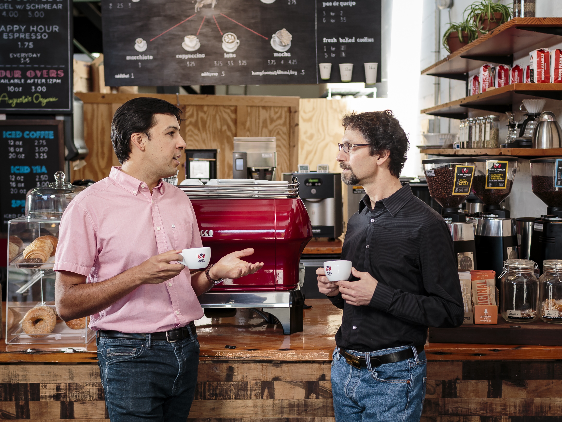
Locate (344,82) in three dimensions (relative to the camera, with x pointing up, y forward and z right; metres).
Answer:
(0.87, 4.12, 0.43)

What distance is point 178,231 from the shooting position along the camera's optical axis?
1.82 metres

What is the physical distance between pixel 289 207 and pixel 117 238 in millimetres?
740

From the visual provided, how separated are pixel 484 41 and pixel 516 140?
51 centimetres

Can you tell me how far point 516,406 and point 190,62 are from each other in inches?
116

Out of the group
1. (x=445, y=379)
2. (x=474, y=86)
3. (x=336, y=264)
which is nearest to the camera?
(x=336, y=264)

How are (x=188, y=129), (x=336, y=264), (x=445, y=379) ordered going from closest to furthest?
1. (x=336, y=264)
2. (x=445, y=379)
3. (x=188, y=129)

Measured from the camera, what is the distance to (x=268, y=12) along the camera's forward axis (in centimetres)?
406

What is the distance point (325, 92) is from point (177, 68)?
10.0 feet

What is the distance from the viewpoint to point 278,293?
228 cm

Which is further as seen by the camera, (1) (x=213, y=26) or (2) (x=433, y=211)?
(1) (x=213, y=26)

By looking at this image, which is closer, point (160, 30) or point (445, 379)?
point (445, 379)

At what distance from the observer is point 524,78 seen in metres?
2.85

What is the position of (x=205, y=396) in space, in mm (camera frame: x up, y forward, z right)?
(-649, 2130, -263)

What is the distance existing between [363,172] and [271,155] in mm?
2159

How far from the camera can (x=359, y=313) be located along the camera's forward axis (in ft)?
5.54

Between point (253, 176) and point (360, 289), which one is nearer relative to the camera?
point (360, 289)

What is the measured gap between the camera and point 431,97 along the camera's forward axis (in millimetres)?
5111

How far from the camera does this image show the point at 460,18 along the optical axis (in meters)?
4.25

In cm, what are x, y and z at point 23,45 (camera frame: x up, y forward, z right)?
(107, 395, -167)

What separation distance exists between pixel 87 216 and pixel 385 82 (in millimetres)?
5735

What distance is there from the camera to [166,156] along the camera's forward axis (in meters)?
1.80

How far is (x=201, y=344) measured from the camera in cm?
220
